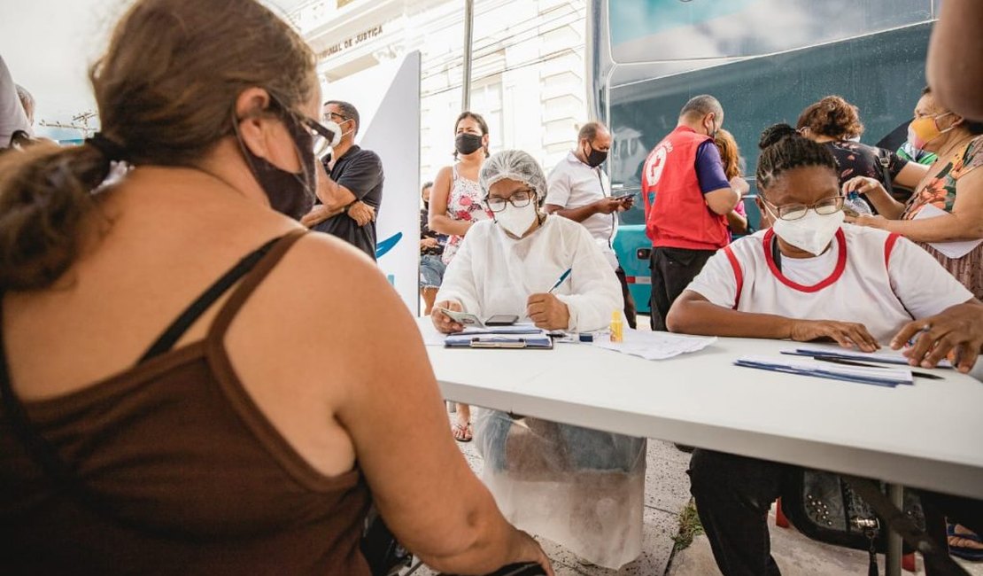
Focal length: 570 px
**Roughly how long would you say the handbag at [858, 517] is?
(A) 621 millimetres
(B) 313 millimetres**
(B)

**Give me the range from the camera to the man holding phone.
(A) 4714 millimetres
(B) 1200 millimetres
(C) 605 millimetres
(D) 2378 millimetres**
(D)

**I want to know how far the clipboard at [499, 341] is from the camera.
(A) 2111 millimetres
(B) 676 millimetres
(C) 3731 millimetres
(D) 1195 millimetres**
(D)

